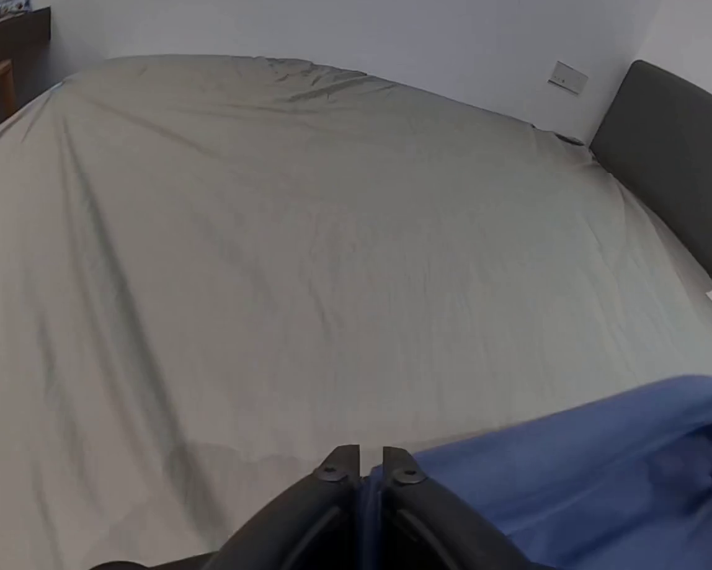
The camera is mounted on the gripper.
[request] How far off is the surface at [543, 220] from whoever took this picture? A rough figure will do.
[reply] It's 23 in away.
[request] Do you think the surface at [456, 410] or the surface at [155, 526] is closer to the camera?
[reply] The surface at [155, 526] is nearer.
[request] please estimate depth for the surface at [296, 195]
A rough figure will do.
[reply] It's roughly 18 in from the lens.
